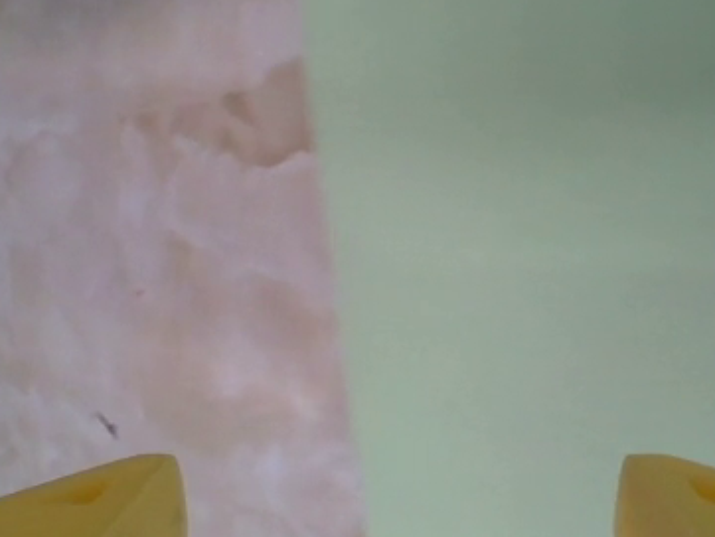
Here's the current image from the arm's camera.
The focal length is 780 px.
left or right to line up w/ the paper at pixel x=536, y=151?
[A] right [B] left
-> A
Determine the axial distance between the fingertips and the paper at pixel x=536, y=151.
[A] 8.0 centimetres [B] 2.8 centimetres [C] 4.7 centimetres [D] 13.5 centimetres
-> A
